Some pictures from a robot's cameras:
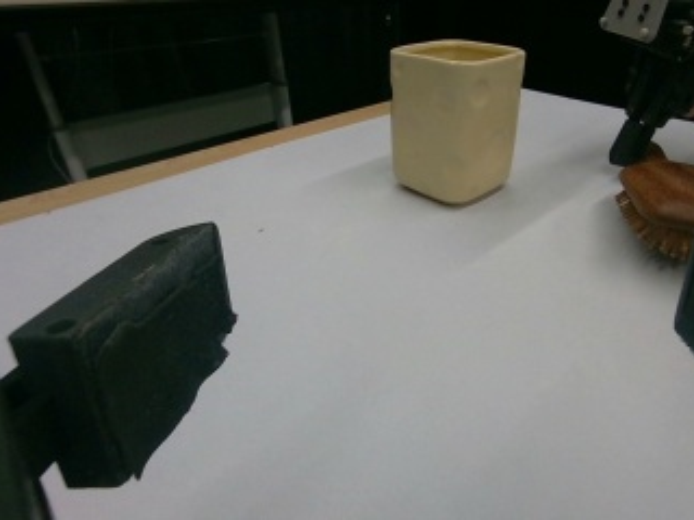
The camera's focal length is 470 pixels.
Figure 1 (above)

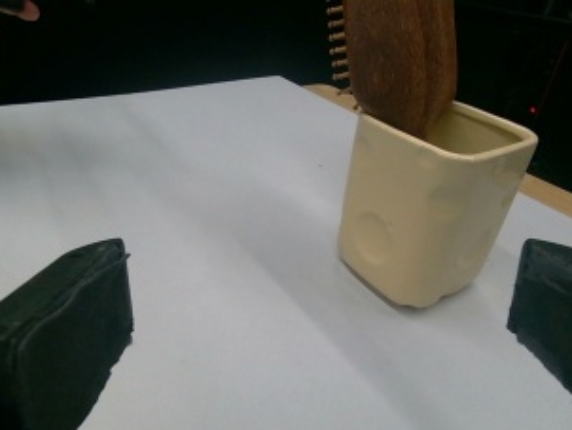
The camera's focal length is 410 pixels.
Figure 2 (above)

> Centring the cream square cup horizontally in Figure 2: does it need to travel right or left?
left
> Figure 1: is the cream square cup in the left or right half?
right
